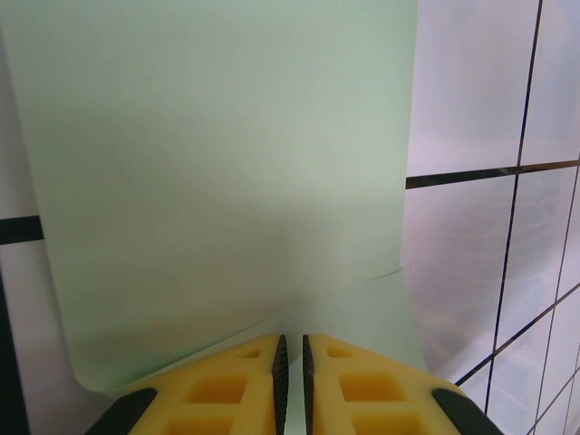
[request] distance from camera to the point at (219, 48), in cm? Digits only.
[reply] 7
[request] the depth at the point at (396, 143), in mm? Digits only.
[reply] 110
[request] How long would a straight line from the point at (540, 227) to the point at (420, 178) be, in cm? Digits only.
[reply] 13
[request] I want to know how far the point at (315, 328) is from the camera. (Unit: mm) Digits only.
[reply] 101
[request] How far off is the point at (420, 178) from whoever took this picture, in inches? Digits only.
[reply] 5
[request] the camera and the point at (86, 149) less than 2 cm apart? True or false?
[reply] false
